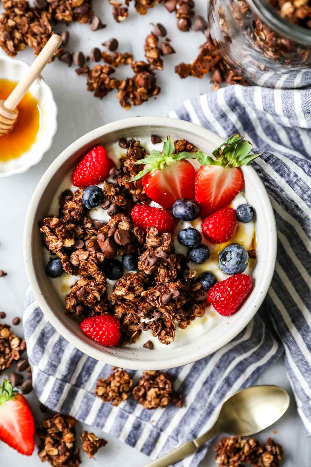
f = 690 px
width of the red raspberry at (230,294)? 0.018 m
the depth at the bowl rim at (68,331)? 0.418 m
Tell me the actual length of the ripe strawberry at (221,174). 0.053 m
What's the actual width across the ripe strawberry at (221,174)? 0.031 m
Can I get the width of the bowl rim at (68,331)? 0.153 m
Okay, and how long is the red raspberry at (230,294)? 0.028 m
